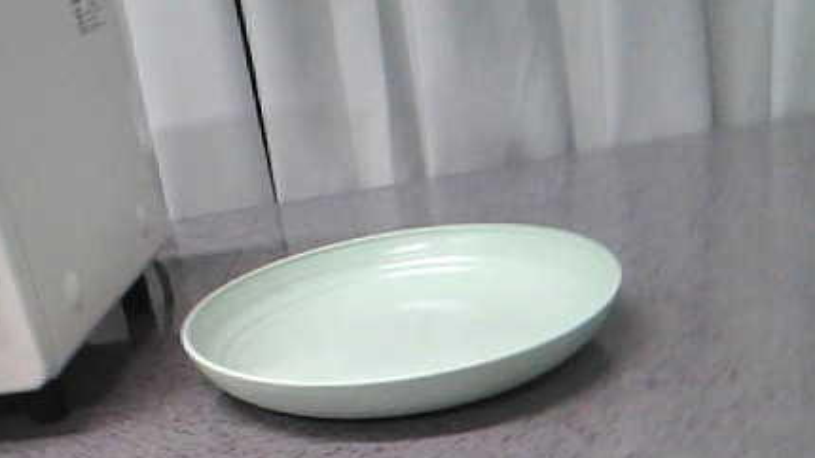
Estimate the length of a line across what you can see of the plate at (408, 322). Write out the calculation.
Physical size ≈ 18.4 cm
Edge pixels: (190, 355), (617, 290)
Size in the image = √((617 - 190)² + (355 - 290)²) = 432 px
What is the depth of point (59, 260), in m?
0.416
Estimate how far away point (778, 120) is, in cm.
70.8
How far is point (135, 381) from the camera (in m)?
0.458
